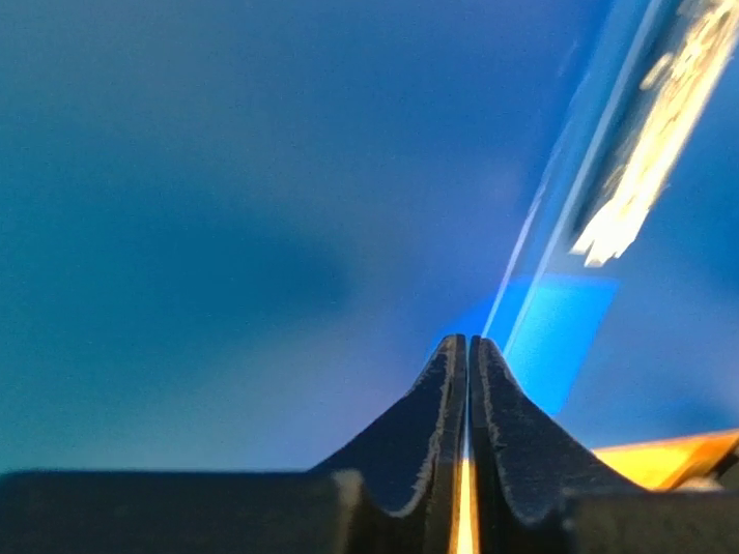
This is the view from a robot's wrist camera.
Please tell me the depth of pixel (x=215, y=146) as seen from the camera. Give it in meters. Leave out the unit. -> 0.171
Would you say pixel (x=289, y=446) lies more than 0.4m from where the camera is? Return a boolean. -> false
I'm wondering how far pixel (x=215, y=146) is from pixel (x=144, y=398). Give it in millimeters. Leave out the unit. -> 79
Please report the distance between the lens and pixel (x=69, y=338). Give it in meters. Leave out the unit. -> 0.187
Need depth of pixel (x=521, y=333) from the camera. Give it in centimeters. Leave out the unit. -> 25.1
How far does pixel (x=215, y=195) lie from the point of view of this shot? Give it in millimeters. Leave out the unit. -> 177
